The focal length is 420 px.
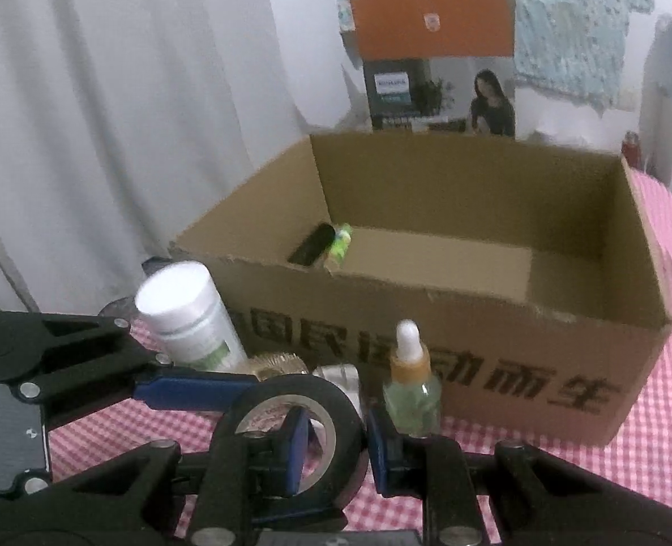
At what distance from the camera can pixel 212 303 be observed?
25.5 centimetres

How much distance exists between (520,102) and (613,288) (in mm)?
1640

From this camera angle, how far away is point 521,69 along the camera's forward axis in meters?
1.533

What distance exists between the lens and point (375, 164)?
0.419 meters

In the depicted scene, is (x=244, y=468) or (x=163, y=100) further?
(x=163, y=100)

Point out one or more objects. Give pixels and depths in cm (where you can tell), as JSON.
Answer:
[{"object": "white curtain", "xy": [58, 128], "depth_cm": 97.8}, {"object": "black tape roll", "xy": [341, 461], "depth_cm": 12.8}, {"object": "gold lid", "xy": [276, 366]}, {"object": "dropper bottle", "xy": [412, 382], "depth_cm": 21.1}, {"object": "white bottle", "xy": [188, 317], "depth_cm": 24.2}, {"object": "orange product box", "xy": [432, 60], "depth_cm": 107.9}]

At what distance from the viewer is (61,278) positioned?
3.523 ft

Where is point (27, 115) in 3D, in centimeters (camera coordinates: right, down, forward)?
(-83.6, -45.9, 88.0)

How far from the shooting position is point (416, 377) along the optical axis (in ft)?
0.686

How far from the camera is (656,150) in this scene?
4.471 feet

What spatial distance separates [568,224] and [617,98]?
158.5 centimetres

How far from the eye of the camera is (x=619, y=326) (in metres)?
0.163

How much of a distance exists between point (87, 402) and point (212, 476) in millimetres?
85

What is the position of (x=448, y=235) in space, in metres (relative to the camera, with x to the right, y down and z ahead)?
(0.116, -0.040, 0.428)

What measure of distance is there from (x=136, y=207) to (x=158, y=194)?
0.277 ft

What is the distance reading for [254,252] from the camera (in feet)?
1.218

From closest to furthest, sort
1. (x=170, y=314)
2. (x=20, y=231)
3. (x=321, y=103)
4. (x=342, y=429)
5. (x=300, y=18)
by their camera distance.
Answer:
(x=342, y=429)
(x=170, y=314)
(x=20, y=231)
(x=300, y=18)
(x=321, y=103)

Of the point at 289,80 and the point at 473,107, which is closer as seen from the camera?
the point at 473,107
